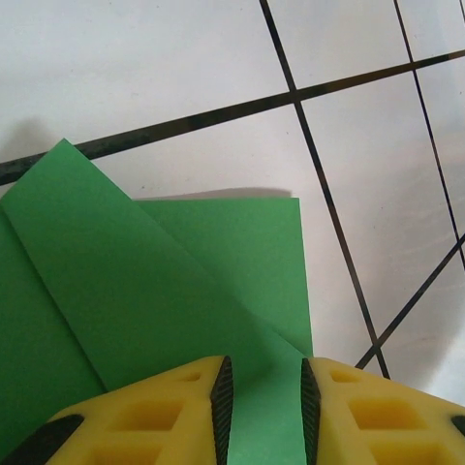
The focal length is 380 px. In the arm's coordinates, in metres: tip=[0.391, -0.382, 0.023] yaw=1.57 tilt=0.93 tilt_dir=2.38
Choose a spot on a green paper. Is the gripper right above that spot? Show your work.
Green paper: pixel (22, 368)
Spot straight below the gripper: (235, 367)
Error right in the picture ≈ -0.050 m
Error up in the picture ≈ 0.005 m
Picture right, in the arm's axes = (cos(yaw), sin(yaw)) = (cos(1.57), sin(1.57)) = (0.001, 1.000)
Picture up, in the arm's axes = (-sin(yaw), cos(yaw)) = (-1.000, 0.001)
Move = error right × picture right + error up × picture up = -0.050 × (0.001, 1.000) + 0.005 × (-1.000, 0.001) = (-0.005, -0.050) m
Target = tip + move = (0.391, -0.382) + (-0.005, -0.050) = (0.386, -0.432) m
Length of the move = √((-0.005)² + (-0.050)²) = 0.050 m
Lined up (within 0.02 m)? 0.050 ≥ 0.02, so no
